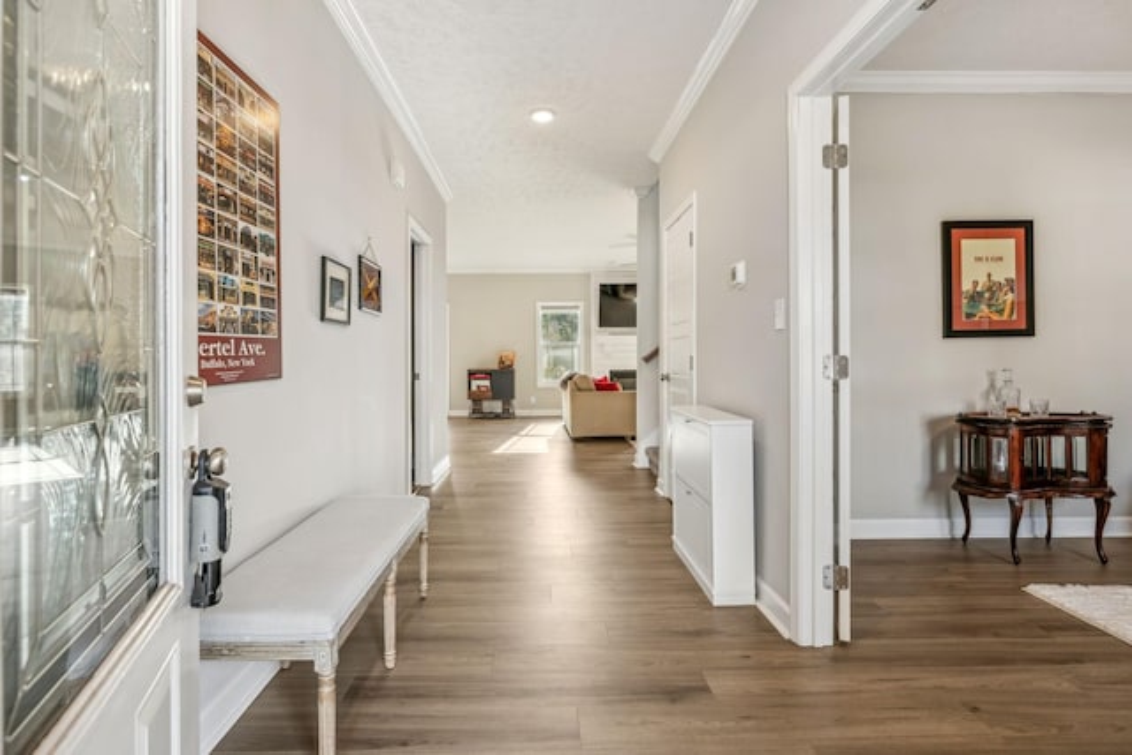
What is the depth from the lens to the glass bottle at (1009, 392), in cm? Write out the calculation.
Opposite edges: (1009, 368), (1009, 416)
Actual size across the line of sight: about 26.0 cm
Size in the image = 416 - 368 = 48 px
Focal length: about 600 px
Depth = focal length * actual size / size in the image = 600 * 26.0 / 48 = 325.0 cm
